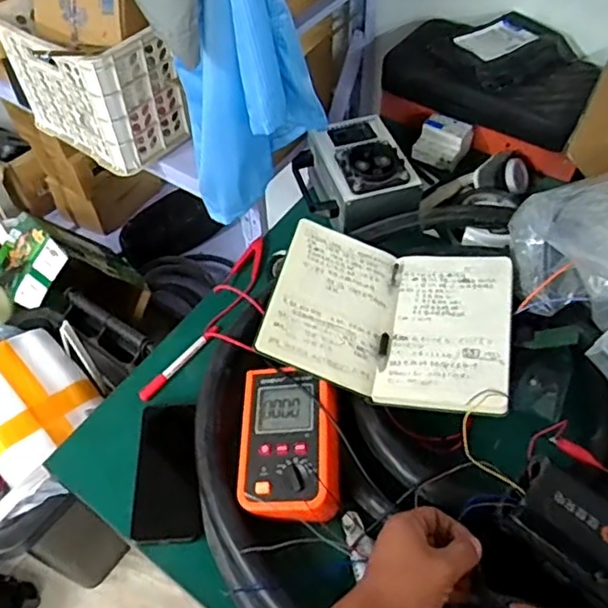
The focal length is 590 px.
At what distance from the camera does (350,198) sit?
2.789 feet

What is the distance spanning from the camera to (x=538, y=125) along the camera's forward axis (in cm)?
89.2

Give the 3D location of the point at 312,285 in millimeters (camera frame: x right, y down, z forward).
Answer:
(10, -26, 736)

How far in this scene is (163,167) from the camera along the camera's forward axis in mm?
1231

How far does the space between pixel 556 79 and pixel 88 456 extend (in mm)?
857

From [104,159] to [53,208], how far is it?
85.0 centimetres

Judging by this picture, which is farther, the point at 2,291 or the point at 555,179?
the point at 2,291

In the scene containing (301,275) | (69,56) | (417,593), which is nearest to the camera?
(417,593)

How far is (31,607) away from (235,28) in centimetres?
129.7

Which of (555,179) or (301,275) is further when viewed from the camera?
(555,179)

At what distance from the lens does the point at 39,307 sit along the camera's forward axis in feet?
4.183

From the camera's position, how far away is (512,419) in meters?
0.749

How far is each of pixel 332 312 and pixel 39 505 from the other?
0.623m

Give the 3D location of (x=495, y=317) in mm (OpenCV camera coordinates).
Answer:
(219, 12, 702)

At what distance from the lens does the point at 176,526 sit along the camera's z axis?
0.675m

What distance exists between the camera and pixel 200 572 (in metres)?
0.658

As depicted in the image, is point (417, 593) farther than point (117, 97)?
No

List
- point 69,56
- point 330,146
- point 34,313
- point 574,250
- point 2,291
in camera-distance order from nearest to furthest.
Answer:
point 574,250
point 330,146
point 69,56
point 34,313
point 2,291

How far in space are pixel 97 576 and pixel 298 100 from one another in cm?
114.6

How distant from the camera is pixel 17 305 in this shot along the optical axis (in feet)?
4.236

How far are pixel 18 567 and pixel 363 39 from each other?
4.574 ft

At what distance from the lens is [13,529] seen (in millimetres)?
968

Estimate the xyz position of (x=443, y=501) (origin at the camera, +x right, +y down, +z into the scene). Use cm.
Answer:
(14.3, 20.1, 64.7)
